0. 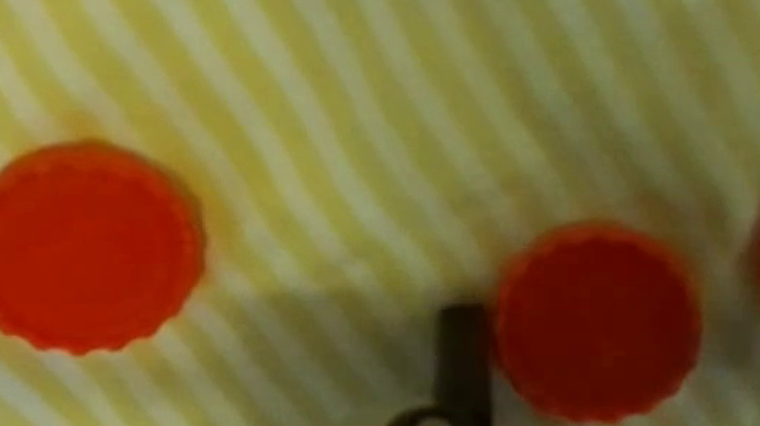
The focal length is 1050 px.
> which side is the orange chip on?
right
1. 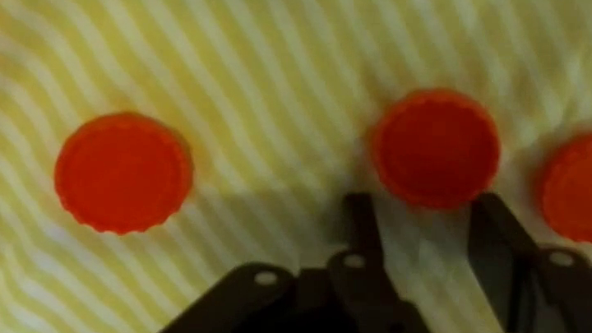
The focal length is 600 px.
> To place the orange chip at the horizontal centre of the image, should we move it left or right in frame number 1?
right
